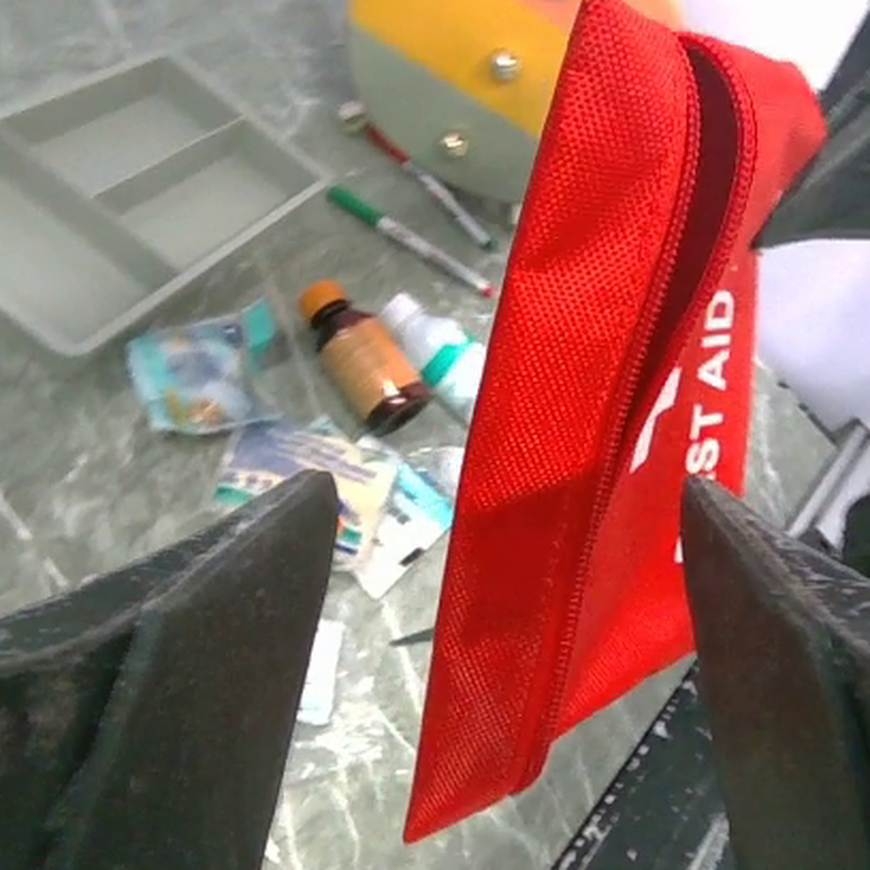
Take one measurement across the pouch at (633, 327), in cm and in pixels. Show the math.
Actual size ≈ 16.5 cm
Edge pixels: (515, 793), (707, 37)
Size in pixels = √((707 - 515)² + (793 - 37)²) = 780 px
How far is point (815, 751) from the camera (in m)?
0.075
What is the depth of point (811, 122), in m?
0.223
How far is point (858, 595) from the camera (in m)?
0.090
